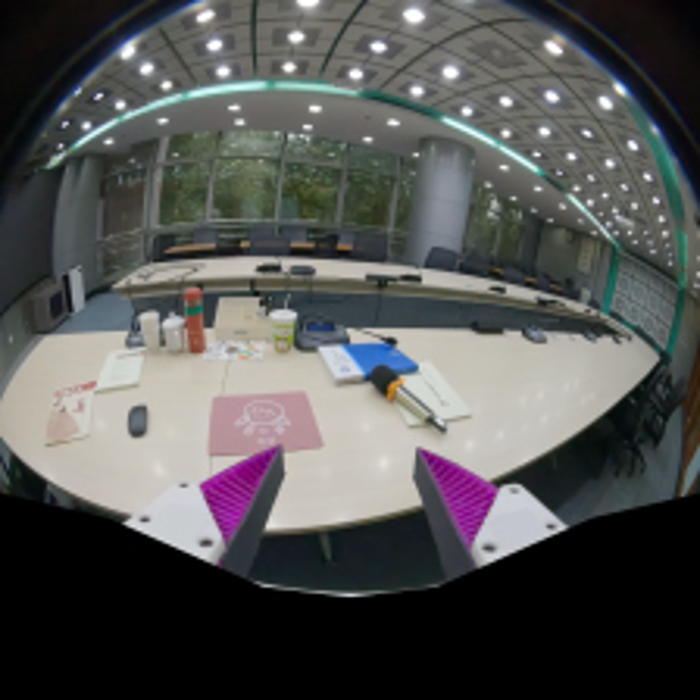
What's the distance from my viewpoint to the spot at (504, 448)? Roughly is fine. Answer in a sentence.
Relative to the camera, the spot at (504, 448) sits at a depth of 608mm.
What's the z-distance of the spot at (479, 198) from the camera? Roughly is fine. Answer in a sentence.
The range from the camera to the spot at (479, 198) is 6010mm.
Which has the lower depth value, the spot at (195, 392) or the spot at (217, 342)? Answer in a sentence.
For the spot at (195, 392) versus the spot at (217, 342), closer to the camera is the spot at (195, 392).
